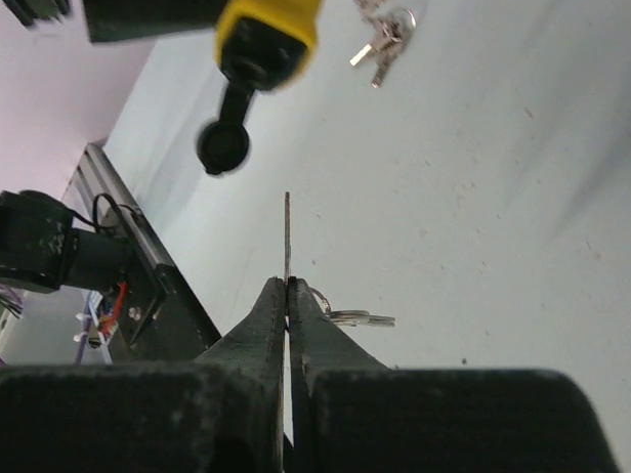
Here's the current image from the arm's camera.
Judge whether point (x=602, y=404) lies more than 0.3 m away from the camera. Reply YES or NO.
NO

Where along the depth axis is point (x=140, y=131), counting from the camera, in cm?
Estimated at 57.4 cm.

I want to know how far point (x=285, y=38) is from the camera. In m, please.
Roughly 0.128 m from the viewpoint.

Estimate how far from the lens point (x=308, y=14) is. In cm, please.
Its depth is about 12.7 cm.

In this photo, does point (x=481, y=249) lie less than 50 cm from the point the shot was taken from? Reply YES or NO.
YES

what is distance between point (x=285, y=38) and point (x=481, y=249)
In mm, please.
Approximately 159 mm.

